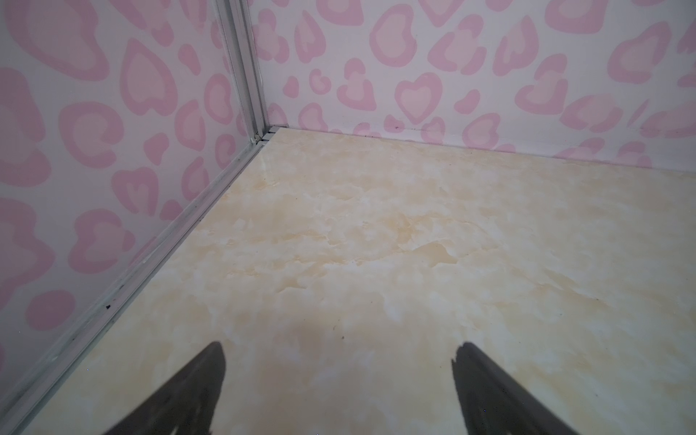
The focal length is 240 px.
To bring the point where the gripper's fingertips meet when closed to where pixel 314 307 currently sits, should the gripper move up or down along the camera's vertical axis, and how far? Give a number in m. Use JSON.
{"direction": "down", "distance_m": 0.022}

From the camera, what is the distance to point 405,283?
0.227 meters

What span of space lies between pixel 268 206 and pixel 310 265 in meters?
0.101

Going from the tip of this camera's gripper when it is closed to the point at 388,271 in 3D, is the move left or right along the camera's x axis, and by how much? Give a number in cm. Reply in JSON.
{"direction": "right", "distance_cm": 4.9}

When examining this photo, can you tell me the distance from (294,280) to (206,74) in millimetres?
327

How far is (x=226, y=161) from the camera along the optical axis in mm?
433

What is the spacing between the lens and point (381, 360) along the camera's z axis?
0.598 ft

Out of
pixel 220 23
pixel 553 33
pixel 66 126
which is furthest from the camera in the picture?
pixel 220 23

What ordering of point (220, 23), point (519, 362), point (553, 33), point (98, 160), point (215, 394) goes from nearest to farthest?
point (215, 394), point (519, 362), point (98, 160), point (553, 33), point (220, 23)

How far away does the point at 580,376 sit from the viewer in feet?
0.574

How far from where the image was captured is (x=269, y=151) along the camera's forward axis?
0.391 meters

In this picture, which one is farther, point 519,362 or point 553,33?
point 553,33

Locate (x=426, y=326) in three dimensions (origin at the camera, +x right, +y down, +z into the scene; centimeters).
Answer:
(7.2, 8.3, 20.0)

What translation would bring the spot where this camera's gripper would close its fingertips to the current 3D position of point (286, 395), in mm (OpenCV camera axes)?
(-35, 64, 74)

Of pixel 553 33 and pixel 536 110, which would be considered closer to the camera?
pixel 553 33

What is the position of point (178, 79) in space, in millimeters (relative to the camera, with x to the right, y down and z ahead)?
(-211, -170, 322)

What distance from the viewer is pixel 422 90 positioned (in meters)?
0.395

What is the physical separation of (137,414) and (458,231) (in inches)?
11.09

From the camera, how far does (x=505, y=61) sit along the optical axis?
348 millimetres

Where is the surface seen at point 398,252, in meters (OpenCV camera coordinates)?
(0.062, 0.034, 0.252)

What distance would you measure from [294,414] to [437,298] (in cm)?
14.0

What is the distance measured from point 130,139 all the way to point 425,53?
0.402 m

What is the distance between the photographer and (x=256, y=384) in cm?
17.2

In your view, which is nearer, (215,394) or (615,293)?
(215,394)

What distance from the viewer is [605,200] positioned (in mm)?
307

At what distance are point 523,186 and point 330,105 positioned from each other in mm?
326

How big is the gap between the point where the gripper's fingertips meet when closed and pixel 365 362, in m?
0.103
